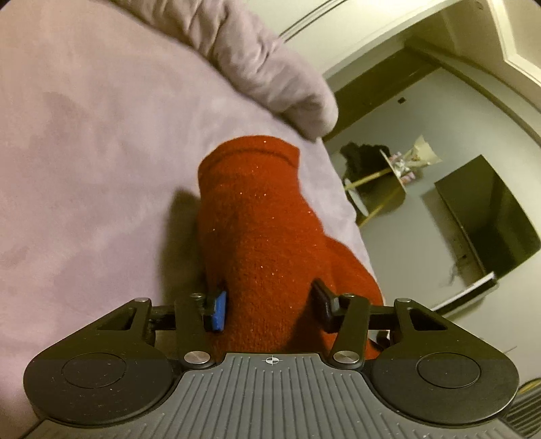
how far is the crumpled lilac duvet at [263, 63] from the small wooden shelf at [389, 182] in real life
~177.5 centimeters

Estimate depth: pixel [405, 229].
~185.9 centimeters

what depth is the crumpled lilac duvet at [263, 63] at
~58.7 centimeters

Which has more distance from the camera: pixel [158, 40] or the small wooden shelf at [389, 182]?
The small wooden shelf at [389, 182]

distance from the bed at [85, 141] to pixel [438, 140]?
~252.4 centimeters

